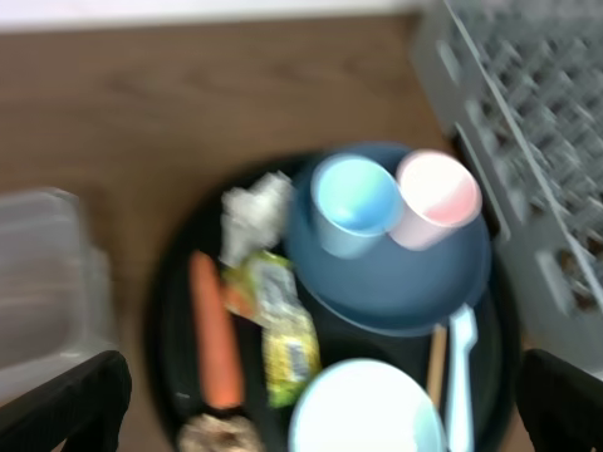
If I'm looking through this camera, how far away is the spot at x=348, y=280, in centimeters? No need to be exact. That's 41 centimeters.
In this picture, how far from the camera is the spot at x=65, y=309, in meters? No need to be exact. Its depth is about 0.37 meters.
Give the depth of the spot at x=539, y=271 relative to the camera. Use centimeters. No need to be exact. Around 39 centimeters.
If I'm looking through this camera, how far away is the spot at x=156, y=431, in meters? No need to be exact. About 0.34 meters from the camera.
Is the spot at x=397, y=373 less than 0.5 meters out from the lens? Yes.
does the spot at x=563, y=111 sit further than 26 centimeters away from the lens Yes.
